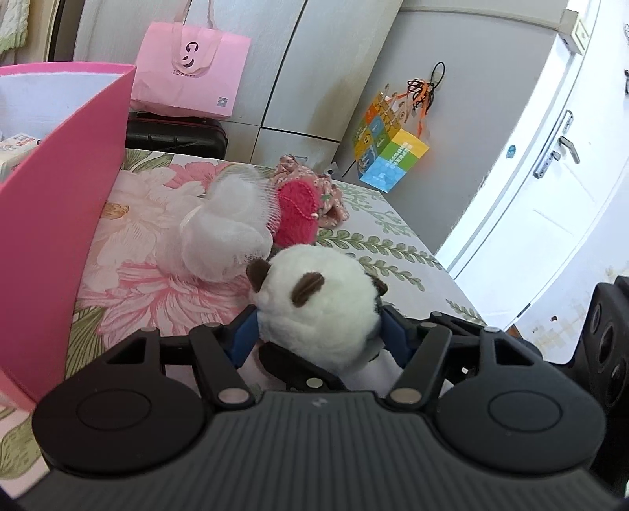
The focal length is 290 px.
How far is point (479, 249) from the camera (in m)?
0.76
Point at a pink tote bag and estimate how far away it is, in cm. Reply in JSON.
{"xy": [188, 71], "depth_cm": 65.0}
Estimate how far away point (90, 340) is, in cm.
12.9
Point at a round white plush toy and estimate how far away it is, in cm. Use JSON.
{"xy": [315, 297], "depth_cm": 13.1}
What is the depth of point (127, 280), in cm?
17.3
